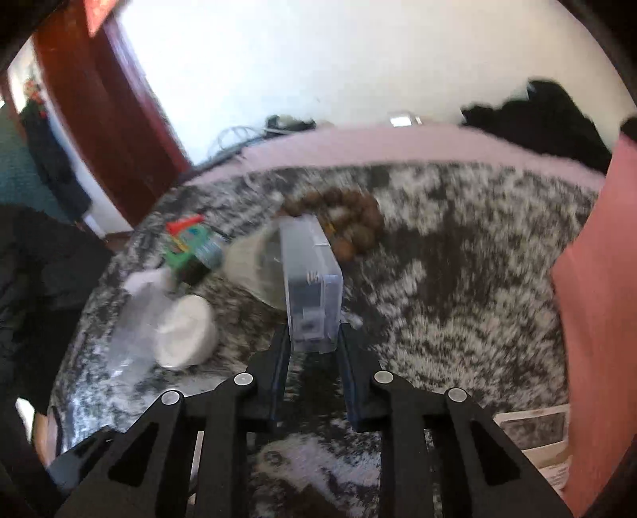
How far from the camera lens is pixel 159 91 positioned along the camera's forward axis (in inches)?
19.09

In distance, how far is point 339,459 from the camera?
10.4 centimetres

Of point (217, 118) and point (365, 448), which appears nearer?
point (365, 448)

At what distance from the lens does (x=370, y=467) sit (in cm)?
9.6

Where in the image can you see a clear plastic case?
(311,279)

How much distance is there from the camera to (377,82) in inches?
13.70

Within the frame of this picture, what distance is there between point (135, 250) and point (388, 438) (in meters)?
0.418

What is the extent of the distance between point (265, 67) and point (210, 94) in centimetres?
18.6

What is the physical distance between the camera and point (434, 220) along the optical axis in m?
0.188

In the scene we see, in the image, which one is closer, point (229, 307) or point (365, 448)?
point (365, 448)

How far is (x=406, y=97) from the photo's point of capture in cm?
35.1

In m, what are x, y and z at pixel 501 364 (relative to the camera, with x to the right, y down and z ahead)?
(0.113, 0.057, 0.106)

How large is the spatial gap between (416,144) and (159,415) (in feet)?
1.203

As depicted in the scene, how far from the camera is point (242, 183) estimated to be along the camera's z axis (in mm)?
327

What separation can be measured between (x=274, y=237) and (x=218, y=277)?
0.090m

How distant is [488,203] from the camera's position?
0.180m

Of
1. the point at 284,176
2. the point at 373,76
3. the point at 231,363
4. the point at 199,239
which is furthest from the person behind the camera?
the point at 373,76

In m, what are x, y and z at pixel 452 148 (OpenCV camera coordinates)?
(0.184, -0.161, 0.257)
